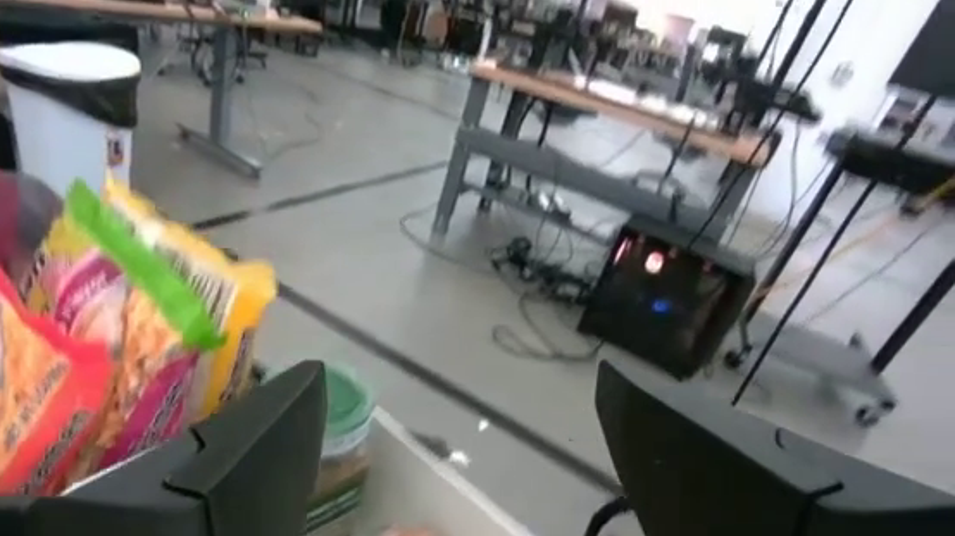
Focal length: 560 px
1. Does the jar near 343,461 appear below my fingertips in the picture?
Yes
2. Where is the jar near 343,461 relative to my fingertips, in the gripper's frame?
3.5 centimeters left, then 8.3 centimeters down, then 8.3 centimeters forward
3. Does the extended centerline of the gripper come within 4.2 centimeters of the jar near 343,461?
No
